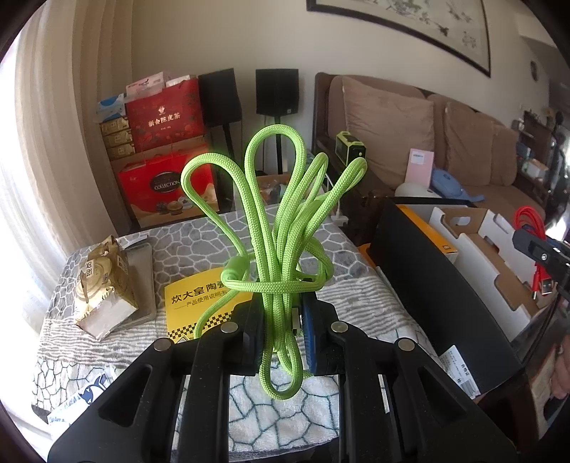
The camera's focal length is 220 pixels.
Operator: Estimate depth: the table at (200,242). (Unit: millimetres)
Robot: Approximately 358 mm.
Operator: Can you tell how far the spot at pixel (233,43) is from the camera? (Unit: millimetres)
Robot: Estimated at 759 mm.
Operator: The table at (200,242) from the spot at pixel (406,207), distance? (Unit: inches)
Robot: Straight line: 14.2 in.
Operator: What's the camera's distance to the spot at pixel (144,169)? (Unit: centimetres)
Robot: About 58.8 cm from the camera.
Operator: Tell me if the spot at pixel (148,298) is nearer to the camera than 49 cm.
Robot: yes
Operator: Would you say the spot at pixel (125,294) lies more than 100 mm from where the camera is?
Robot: yes
